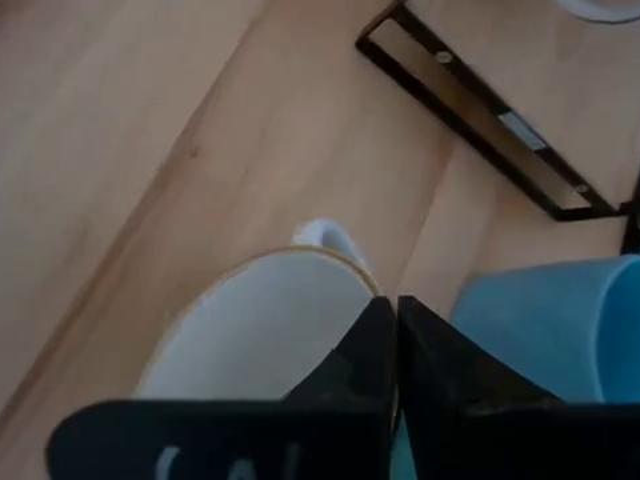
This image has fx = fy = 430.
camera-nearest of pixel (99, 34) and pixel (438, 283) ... pixel (99, 34)
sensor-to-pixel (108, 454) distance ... 0.04 metres
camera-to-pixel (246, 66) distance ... 0.22 metres
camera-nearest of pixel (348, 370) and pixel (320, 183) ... pixel (348, 370)
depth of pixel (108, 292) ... 0.19 metres
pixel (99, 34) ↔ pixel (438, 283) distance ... 0.22 metres
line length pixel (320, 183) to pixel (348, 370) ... 0.17 metres
